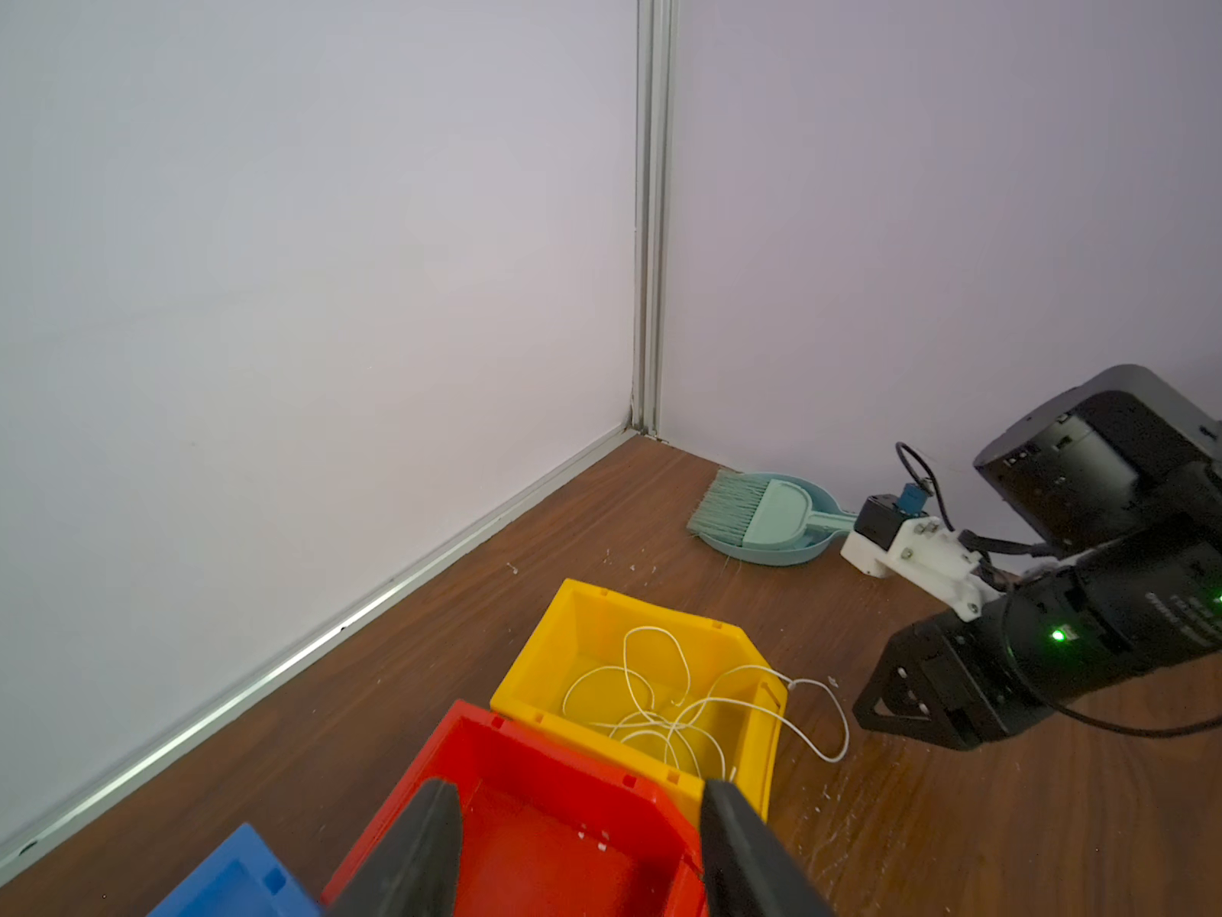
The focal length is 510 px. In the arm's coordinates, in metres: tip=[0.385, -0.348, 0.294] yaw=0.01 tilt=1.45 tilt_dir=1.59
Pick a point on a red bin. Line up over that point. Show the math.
Red bin: at (556, 818)
Where the gripper would land: below the picture
Error right in the picture ≈ -0.032 m
Error up in the picture ≈ 0.126 m
Picture right, in the arm's axes = (cos(yaw), sin(yaw)) = (cos(0.01), sin(0.01)) = (1.000, 0.010)
Picture up, in the arm's axes = (-sin(yaw), cos(yaw)) = (-0.010, 1.000)
Move = error right × picture right + error up × picture up = -0.032 × (1.000, 0.010) + 0.126 × (-0.010, 1.000) = (-0.033, 0.126) m
Goal = tip + move = (0.385, -0.348) + (-0.033, 0.126) = (0.352, -0.222) m
Distance to move = √((-0.033)² + 0.126²) = 0.130 m
Lined up already (within 0.02 m)? 0.130 ≥ 0.02, so no
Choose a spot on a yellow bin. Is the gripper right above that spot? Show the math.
Yellow bin: at (630, 604)
Where the gripper would land: below the picture
Error right in the picture ≈ 0.031 m
Error up in the picture ≈ 0.237 m
Picture right, in the arm's axes = (cos(yaw), sin(yaw)) = (cos(0.01), sin(0.01)) = (1.000, 0.010)
Picture up, in the arm's axes = (-sin(yaw), cos(yaw)) = (-0.010, 1.000)
Move = error right × picture right + error up × picture up = 0.031 × (1.000, 0.010) + 0.237 × (-0.010, 1.000) = (0.029, 0.237) m
Goal = tip + move = (0.385, -0.348) + (0.029, 0.237) = (0.414, -0.111) m
Distance to move = √(0.029² + 0.237²) = 0.239 m
Lined up (within 0.02 m)? 0.239 ≥ 0.02, so no
